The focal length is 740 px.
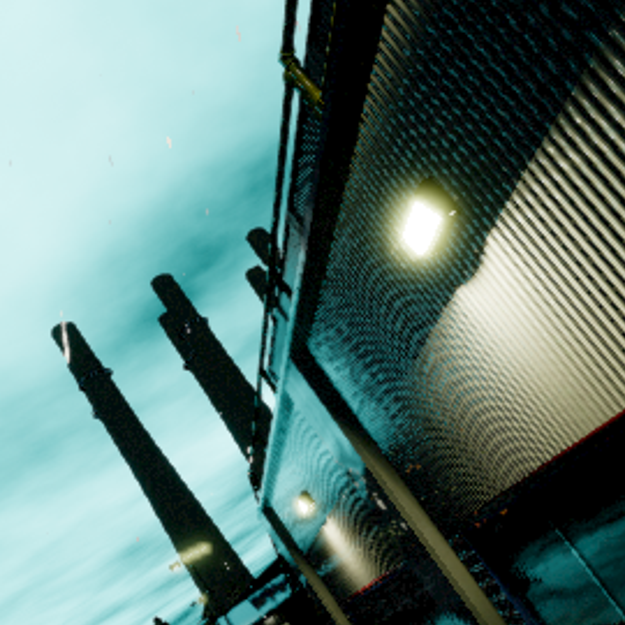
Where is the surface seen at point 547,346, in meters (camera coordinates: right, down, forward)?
(1.37, 0.20, 4.14)

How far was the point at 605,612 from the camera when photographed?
5.29 m

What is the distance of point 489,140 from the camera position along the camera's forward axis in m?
3.76

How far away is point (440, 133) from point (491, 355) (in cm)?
148

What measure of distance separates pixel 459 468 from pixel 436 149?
2.94 m

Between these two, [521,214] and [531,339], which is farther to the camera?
[531,339]

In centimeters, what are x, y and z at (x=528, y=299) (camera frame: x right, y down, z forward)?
(124, -7, 409)

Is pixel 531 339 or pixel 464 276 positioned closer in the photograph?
pixel 531 339

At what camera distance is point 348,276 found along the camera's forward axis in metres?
6.11

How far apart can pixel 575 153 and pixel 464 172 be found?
866mm

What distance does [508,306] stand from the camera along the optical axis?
4301 mm

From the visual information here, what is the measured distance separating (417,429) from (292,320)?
1.58 meters

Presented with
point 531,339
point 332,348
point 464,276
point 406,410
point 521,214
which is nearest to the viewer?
point 521,214

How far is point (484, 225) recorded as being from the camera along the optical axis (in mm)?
4130

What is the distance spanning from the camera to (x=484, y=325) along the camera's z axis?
4.62 meters

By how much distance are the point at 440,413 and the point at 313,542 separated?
8194mm

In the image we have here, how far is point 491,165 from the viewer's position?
383cm

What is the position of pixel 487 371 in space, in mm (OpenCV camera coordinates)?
(1198, 406, 4873)

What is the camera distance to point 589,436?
13.7 ft

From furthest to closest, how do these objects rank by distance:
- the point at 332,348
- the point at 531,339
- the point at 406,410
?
1. the point at 332,348
2. the point at 406,410
3. the point at 531,339

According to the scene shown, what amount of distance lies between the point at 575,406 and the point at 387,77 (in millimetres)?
2178

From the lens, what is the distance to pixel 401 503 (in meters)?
7.29
